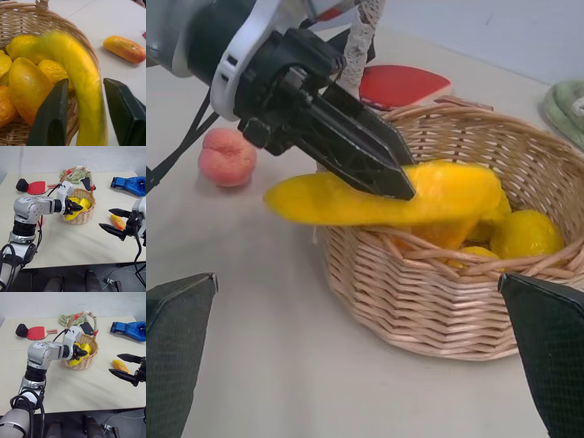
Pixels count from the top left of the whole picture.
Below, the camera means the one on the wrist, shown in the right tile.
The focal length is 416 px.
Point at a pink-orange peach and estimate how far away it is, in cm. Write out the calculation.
Position in the image: (228, 157)
Edges: (201, 151), (255, 165)
Apparent size = √((255 − 201)² + (165 − 151)²) = 56 px
Actual size ≈ 5.0 cm
Distance = focal length × actual size ÷ apparent size = 416 × 5.0 ÷ 56 = 37.1 cm
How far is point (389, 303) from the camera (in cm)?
25.1
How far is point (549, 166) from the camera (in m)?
0.330
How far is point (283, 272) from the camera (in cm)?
32.6
